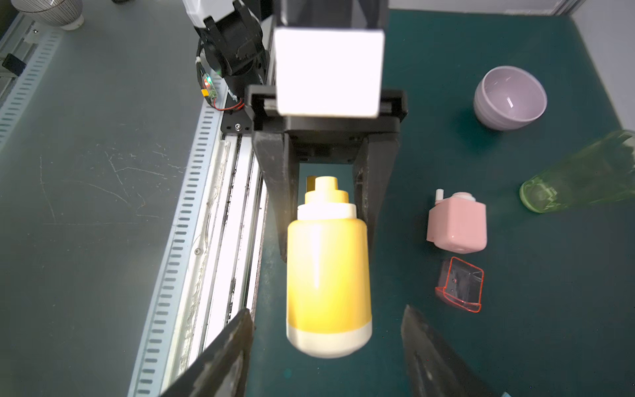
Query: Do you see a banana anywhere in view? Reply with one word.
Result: No
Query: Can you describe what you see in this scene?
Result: A dark gripper is around a yellow bottle with a white base, above a dark green work surface. To the right are a pale pinkish-purple bowl, a small pink container, a clear item with red edges and a green translucent glass-like object. Metal rails with evenly spaced holes and a grey surface are on the left.
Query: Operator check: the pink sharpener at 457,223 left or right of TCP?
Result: Right.
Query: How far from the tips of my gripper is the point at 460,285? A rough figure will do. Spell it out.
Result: Thirty-five centimetres.
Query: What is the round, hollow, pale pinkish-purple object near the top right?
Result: A small bowl
